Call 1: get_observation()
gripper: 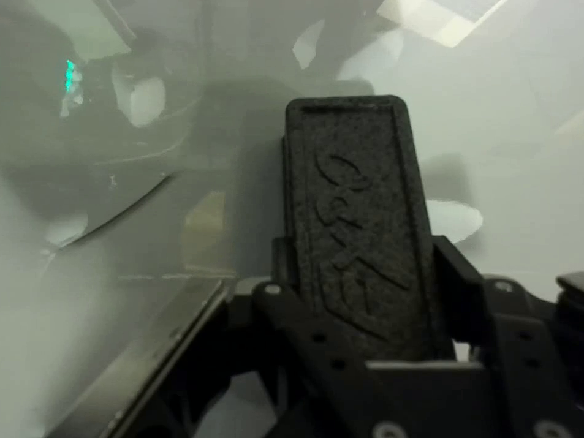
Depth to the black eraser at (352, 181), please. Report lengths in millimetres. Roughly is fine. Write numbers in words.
One hundred fifty-five millimetres
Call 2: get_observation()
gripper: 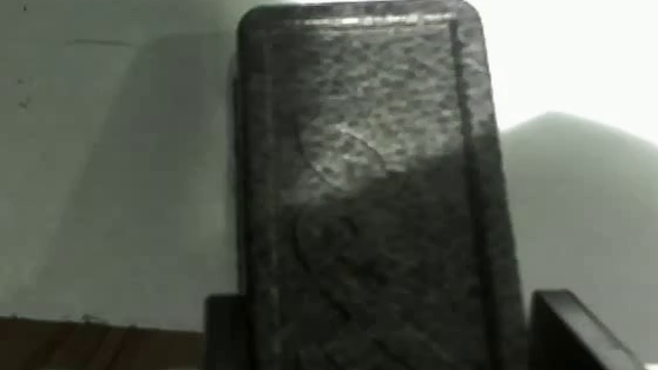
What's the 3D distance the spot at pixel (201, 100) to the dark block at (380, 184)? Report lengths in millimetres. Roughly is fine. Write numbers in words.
Sixty-one millimetres
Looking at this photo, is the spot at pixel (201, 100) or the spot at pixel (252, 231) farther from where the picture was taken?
The spot at pixel (201, 100)
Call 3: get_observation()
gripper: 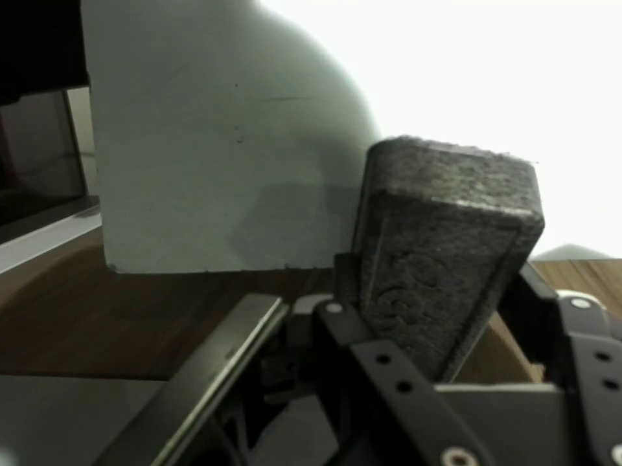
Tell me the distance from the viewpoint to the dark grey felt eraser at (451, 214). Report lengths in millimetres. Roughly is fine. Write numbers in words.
One hundred twenty-six millimetres
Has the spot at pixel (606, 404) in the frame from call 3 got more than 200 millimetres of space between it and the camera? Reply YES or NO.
NO
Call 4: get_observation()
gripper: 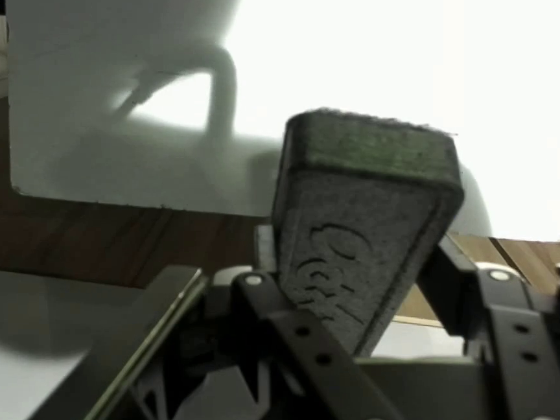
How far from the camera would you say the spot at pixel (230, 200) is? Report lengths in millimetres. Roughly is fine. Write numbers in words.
Two hundred fifty-three millimetres
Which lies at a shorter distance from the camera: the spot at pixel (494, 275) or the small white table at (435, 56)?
The spot at pixel (494, 275)
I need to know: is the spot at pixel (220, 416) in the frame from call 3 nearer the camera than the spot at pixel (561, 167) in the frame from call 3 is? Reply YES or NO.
YES
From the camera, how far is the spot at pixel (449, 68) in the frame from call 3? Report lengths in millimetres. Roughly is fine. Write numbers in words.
One hundred seventy-eight millimetres
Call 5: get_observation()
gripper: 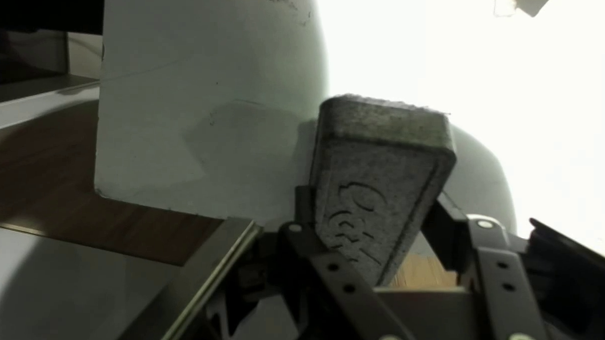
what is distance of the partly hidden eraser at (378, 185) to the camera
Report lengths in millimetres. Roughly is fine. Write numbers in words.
One hundred thirty-nine millimetres
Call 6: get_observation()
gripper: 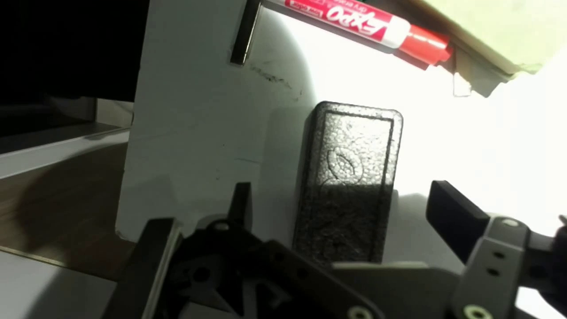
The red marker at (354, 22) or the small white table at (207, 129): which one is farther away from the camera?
The small white table
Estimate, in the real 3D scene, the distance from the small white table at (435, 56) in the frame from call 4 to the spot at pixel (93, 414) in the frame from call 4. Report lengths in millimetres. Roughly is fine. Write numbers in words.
Two hundred thirteen millimetres
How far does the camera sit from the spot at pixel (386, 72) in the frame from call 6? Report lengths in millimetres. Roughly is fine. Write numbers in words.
Two hundred two millimetres
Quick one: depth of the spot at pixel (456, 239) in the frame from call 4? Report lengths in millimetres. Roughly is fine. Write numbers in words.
Six hundred five millimetres
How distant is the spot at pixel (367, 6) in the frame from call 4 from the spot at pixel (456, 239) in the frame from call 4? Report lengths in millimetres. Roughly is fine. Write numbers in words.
Four hundred forty millimetres
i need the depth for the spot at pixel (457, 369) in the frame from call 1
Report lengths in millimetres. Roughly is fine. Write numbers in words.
Ninety-five millimetres
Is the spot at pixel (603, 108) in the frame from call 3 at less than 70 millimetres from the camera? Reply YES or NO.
NO
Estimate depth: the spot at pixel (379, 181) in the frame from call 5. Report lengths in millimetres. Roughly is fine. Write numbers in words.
One hundred thirty-eight millimetres
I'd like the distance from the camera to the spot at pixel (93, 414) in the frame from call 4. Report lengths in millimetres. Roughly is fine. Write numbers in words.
Seventy-nine millimetres
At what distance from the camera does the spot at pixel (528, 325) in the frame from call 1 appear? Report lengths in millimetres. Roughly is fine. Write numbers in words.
One hundred millimetres
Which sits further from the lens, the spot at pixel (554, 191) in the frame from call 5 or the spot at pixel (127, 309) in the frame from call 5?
The spot at pixel (127, 309) in the frame from call 5
